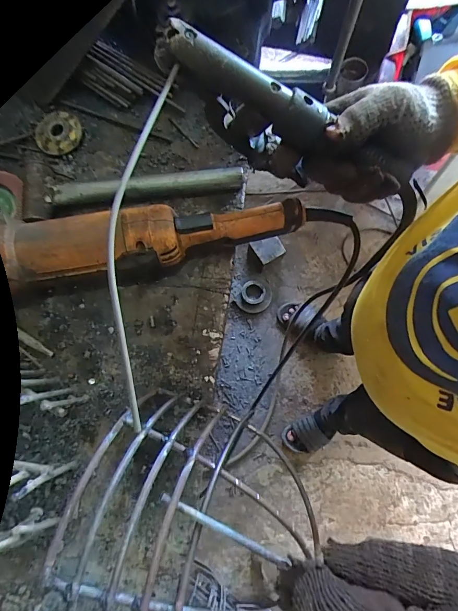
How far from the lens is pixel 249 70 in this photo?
260mm

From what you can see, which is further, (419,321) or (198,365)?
(198,365)

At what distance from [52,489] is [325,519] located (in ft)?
3.452

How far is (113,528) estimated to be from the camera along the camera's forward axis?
31.8 centimetres

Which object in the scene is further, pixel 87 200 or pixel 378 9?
pixel 378 9

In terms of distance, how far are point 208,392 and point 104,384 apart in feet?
0.352

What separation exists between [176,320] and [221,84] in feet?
0.713

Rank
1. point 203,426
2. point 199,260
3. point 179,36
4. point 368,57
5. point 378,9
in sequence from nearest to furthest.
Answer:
point 179,36, point 203,426, point 199,260, point 378,9, point 368,57

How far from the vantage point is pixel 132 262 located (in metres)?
0.332

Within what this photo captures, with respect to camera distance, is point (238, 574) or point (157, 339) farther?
point (238, 574)

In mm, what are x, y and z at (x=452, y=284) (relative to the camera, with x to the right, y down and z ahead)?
(156, -14, 244)

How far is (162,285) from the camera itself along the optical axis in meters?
0.377

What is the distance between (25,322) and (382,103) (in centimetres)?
38.9

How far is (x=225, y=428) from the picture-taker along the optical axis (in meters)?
1.168

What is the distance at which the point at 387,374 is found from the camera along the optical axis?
0.309m

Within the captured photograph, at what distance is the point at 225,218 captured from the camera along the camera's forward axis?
34.6cm

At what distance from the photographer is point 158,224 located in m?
0.323

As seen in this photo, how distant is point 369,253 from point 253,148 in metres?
1.117

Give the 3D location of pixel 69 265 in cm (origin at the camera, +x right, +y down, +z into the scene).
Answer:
(-14.8, -3.7, 32.3)

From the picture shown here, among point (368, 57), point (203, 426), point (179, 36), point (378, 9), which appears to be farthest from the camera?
point (368, 57)

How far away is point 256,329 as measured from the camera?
1.245m

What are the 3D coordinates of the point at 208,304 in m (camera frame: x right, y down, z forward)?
(-0.022, -0.001, 0.371)

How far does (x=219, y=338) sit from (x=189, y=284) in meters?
0.069
